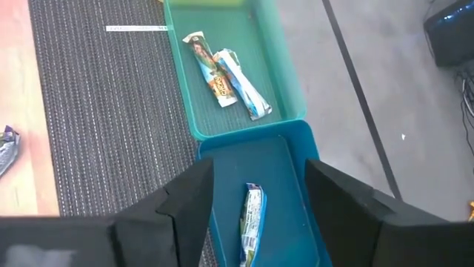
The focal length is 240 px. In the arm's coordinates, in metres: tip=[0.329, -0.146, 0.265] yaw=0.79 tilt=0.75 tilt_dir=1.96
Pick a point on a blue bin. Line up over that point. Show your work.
Blue bin: at (278, 160)
Spot straight below the gripper: (182, 199)
Error right in the image ≈ 0.161 m
Error up in the image ≈ 0.069 m
Image right, in the arm's axes = (cos(yaw), sin(yaw)) = (cos(0.79), sin(0.79)) = (0.704, 0.710)
Image up, in the arm's axes = (-sin(yaw), cos(yaw)) = (-0.710, 0.704)
Move = error right × image right + error up × image up = 0.161 × (0.704, 0.710) + 0.069 × (-0.710, 0.704) = (0.064, 0.163) m
New position = tip + move = (0.329, -0.146) + (0.064, 0.163) = (0.393, 0.017) m
Distance to move = √(0.064² + 0.163²) = 0.175 m
Already lined up (within 0.02 m)? 0.175 ≥ 0.02, so no
